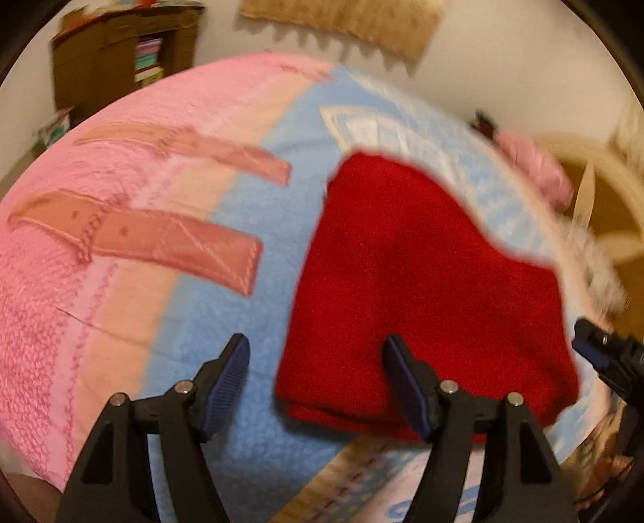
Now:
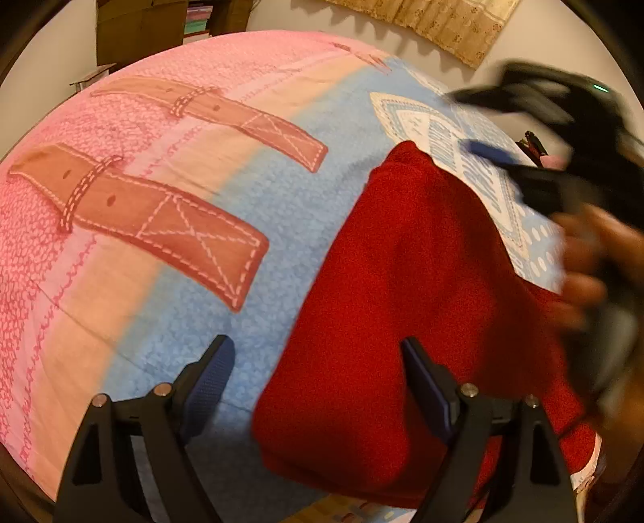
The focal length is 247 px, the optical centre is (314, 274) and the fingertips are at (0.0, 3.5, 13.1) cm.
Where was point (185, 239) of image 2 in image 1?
[194, 251]
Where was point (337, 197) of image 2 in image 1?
[308, 204]
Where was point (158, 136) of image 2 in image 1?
[151, 173]
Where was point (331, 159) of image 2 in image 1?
[296, 174]
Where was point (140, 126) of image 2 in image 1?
[133, 166]
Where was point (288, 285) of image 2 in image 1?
[285, 273]
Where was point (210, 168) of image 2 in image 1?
[202, 194]
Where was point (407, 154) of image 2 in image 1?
[360, 161]
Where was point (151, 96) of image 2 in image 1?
[136, 139]
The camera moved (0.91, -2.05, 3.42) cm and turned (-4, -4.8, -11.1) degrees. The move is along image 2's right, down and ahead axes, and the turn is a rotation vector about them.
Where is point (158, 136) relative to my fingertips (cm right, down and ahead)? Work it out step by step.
Same point in image 1: (151, 173)
Lens distortion: too large to triangulate
Estimated depth ≈ 13.3 cm
Right of the camera ≈ -11.5 cm
Down from the camera ≈ -10.2 cm
From the fingertips = (right, down, depth) − fingertips = (-11.5, -10.2, 13.3) − (0.0, 3.5, 13.1) = (-11.5, -13.7, 0.2) cm
Between the fingers? no
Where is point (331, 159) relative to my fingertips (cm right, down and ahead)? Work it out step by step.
Same point in image 1: (296, 174)
Lens distortion: small
Without the rotation = (296, 174) rotated by (4, 4.8, 11.1) degrees = (338, 154)
Shift in x = 338 − 331 = 7 px, too small to triangulate
Estimated depth ≈ 19.7 cm
Right of the camera ≈ 1.5 cm
Down from the camera ≈ -10.0 cm
From the fingertips = (right, down, depth) − fingertips = (1.5, -10.0, 19.7) − (0.0, 3.5, 13.1) = (1.5, -13.5, 6.6) cm
Between the fingers? no
